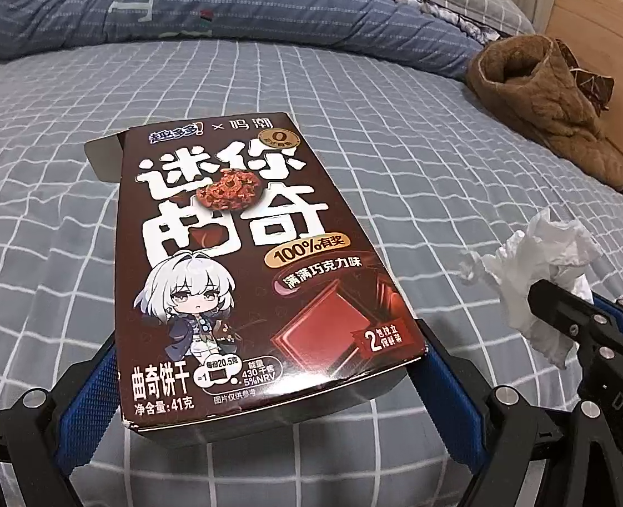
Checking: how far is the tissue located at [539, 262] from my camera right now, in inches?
5.6 in
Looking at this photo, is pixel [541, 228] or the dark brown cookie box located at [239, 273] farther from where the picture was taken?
pixel [541, 228]
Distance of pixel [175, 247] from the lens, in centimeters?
10.6 cm
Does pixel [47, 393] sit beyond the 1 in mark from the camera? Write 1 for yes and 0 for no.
1
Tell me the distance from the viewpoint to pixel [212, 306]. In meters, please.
0.095 m
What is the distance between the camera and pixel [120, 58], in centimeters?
59.0 cm
